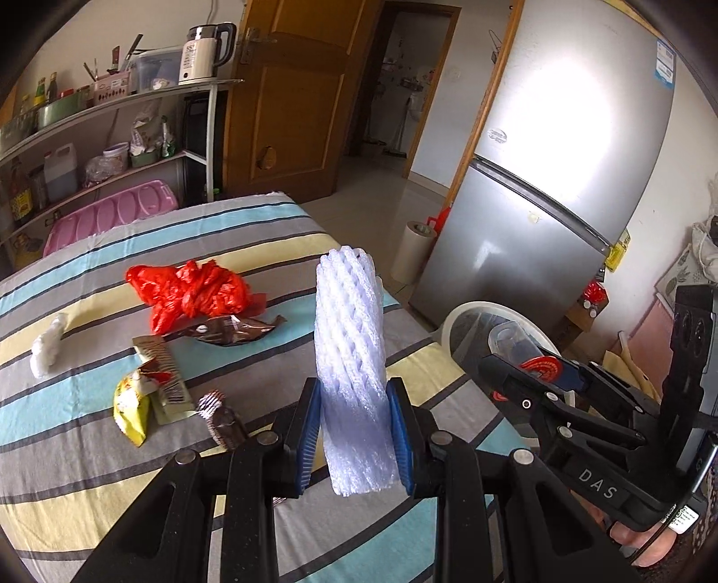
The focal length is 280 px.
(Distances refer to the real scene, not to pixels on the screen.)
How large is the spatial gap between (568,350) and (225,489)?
5.197 feet

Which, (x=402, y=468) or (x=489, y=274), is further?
(x=489, y=274)

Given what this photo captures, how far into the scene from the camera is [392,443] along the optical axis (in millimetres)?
105

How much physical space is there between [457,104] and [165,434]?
271.4 centimetres

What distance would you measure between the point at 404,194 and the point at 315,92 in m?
1.21

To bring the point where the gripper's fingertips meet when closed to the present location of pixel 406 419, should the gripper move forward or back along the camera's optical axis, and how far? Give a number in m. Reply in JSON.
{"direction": "back", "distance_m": 0.042}

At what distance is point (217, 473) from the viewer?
0.06 metres

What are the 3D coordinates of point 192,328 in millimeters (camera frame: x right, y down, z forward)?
(-136, 12, 200)

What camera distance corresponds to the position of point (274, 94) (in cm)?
90.8

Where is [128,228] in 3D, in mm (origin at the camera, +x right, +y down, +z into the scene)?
(-333, -124, 285)

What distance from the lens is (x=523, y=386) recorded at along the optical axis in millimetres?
121

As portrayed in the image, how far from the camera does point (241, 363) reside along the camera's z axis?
0.669 feet

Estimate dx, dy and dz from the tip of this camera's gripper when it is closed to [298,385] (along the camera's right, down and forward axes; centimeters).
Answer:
(-4.4, 2.0, 7.3)

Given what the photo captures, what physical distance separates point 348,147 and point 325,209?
1.58 metres

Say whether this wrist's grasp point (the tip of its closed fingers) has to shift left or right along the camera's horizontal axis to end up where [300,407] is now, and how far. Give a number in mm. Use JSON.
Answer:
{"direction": "left", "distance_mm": 20}

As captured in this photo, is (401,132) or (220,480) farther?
(401,132)

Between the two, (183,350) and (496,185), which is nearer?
(183,350)

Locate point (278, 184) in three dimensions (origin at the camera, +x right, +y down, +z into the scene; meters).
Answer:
(-0.410, -0.683, 1.309)

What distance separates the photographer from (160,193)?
0.75m

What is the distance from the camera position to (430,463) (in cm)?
7.0

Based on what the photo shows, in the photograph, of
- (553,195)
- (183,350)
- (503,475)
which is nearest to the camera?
(503,475)

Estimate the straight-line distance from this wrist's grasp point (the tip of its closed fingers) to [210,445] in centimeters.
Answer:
11.5

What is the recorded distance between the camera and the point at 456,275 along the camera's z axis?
2.797 feet

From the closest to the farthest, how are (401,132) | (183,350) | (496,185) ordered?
(183,350), (496,185), (401,132)

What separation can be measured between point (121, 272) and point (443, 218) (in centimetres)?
121.0

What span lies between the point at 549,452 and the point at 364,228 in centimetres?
150.9

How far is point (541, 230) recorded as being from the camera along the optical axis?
0.60m
